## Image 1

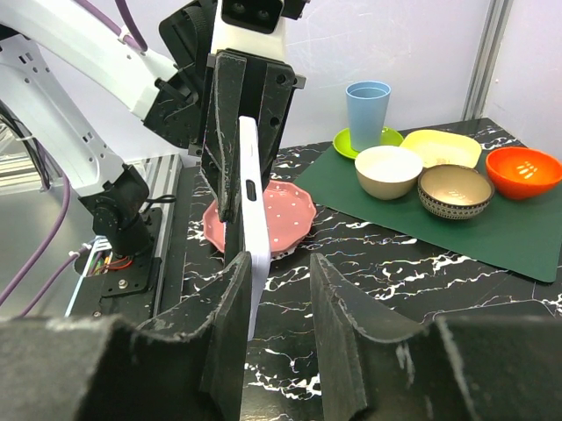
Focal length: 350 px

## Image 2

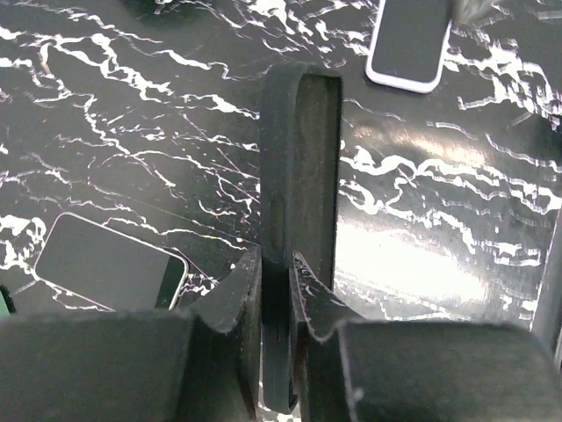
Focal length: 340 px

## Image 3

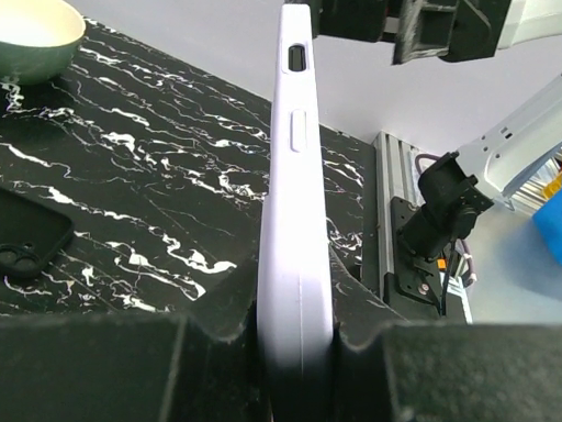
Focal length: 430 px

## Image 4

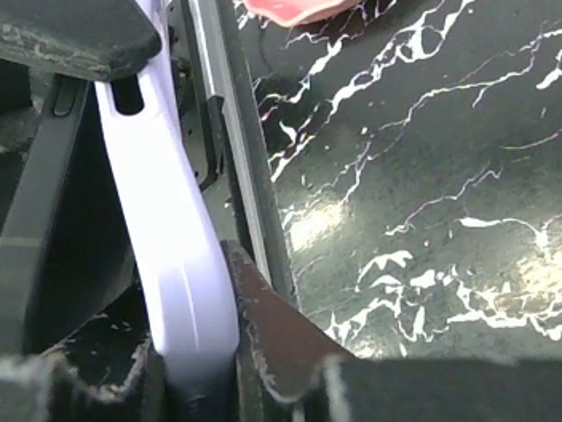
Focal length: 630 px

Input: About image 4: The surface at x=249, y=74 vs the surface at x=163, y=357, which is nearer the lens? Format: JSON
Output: {"estimate": "surface at x=163, y=357"}
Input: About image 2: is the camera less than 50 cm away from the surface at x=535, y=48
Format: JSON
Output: {"estimate": true}
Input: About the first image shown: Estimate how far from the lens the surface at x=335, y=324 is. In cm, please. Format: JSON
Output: {"estimate_cm": 7.6}
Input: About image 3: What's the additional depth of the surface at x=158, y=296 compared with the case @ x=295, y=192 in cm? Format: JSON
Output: {"estimate_cm": 33.1}
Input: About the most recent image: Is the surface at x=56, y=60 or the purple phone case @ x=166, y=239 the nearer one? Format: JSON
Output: {"estimate": "purple phone case @ x=166, y=239"}
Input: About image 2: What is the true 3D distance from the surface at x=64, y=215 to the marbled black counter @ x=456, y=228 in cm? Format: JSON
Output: {"estimate_cm": 39.5}
